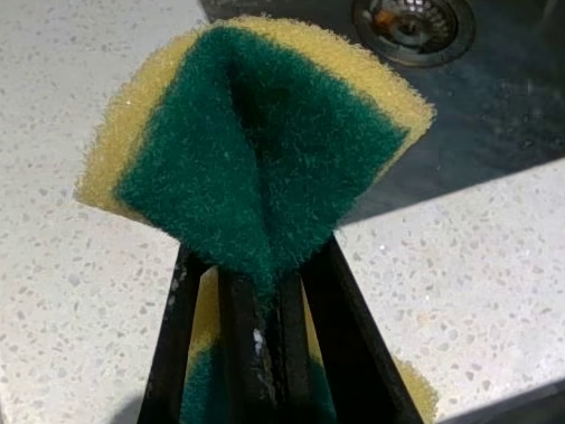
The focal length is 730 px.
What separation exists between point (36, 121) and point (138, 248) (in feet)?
0.282

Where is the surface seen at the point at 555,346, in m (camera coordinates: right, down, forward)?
(0.115, 0.058, 0.325)

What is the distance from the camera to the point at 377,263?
1.071ft

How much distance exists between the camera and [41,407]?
294 millimetres

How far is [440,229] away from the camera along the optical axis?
0.340m

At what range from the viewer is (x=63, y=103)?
35.9 centimetres

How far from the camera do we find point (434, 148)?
25.75 inches

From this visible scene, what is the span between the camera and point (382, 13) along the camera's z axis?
0.727 metres

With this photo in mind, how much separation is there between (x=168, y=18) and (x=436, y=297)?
0.199m

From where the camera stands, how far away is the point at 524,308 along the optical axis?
33.1cm

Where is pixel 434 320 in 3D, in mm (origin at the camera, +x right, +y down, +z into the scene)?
(64, 47, 321)

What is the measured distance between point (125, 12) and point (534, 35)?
1.546 feet

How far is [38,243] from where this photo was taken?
12.78 inches

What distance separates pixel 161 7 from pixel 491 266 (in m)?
0.214

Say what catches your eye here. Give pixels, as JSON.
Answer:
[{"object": "yellow-and-green sponge", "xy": [254, 131]}]
